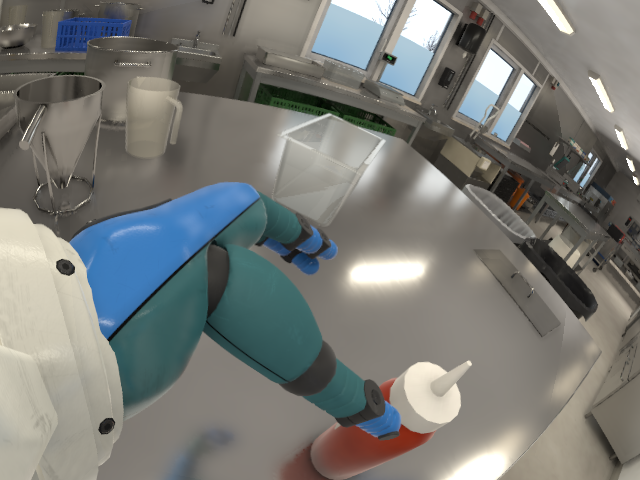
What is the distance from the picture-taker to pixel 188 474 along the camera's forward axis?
0.773 ft

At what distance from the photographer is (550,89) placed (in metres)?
3.82

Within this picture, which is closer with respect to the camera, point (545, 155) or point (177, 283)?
point (177, 283)

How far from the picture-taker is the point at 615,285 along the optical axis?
499.4 centimetres

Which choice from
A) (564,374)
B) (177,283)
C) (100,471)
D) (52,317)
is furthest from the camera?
(564,374)

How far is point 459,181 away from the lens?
3431 millimetres

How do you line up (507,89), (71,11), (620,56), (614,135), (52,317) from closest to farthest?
(52,317) < (71,11) < (620,56) < (507,89) < (614,135)

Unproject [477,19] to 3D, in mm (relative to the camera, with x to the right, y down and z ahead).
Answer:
(1778, -2489, 2679)

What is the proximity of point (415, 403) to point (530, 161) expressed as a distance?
6.31 meters

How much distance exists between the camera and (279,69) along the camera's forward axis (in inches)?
81.11

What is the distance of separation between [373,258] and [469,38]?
3302 millimetres

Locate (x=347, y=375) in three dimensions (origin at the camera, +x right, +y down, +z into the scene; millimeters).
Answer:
(10, 50, 109)

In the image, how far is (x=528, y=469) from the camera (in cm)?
120.9

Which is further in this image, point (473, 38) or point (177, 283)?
point (473, 38)

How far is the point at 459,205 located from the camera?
3.652 ft

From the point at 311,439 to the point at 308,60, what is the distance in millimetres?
2738

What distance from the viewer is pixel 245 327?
0.08 m

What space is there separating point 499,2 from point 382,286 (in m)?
3.69

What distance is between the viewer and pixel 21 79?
0.63m

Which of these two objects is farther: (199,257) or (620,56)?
(620,56)

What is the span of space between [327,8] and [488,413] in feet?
9.70

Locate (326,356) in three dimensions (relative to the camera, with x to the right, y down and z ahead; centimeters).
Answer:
(0.2, 3.9, 10.2)

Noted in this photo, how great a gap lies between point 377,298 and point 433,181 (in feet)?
2.71
